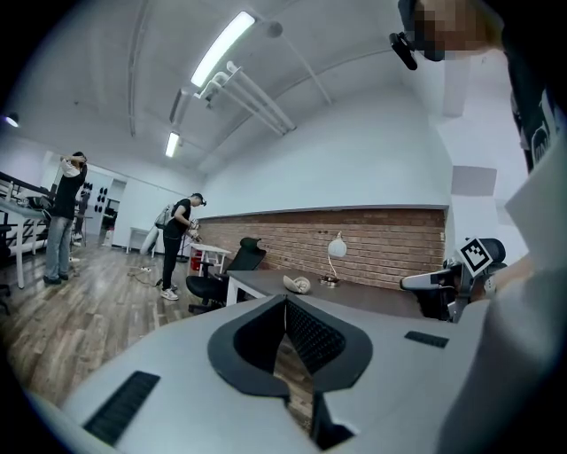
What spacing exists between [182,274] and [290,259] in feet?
8.55

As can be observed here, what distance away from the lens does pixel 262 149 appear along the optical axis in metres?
2.32

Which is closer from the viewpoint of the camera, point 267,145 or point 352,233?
point 352,233

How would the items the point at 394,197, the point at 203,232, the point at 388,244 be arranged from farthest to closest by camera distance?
the point at 203,232 > the point at 388,244 > the point at 394,197

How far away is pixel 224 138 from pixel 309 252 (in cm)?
310.7

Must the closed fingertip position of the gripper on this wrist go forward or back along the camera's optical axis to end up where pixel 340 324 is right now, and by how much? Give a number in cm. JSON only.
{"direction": "back", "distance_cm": 4.9}

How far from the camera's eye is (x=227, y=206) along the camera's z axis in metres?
2.67

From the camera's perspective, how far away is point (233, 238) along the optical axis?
2.49 metres

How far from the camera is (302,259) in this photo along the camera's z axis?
1.48m

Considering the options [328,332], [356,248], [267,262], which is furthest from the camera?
[267,262]

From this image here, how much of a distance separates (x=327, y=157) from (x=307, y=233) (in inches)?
35.81

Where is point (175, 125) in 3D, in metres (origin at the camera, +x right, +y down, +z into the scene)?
(-2.176, -2.050, 1.857)

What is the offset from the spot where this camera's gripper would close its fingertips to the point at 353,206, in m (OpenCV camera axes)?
(0.625, -0.244, 1.015)

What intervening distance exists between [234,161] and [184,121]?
1494 mm

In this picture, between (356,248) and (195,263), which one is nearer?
(356,248)

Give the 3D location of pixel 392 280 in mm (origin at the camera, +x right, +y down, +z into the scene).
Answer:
(902, 444, 887)

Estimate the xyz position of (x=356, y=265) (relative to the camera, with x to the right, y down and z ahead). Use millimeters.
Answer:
(663, 352, 1113)

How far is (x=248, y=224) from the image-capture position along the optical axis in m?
2.27

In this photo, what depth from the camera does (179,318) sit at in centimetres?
108.7

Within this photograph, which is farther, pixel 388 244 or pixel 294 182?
pixel 294 182

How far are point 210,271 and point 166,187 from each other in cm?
323.0

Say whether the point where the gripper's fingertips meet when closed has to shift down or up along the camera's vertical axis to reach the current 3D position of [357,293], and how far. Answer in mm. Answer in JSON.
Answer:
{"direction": "down", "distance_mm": 384}

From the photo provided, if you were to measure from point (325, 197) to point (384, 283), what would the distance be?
970 mm

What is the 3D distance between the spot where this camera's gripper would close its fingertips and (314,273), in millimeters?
1351

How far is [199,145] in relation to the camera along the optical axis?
290.6cm

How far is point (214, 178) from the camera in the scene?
12.251 feet

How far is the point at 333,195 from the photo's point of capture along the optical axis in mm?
1260
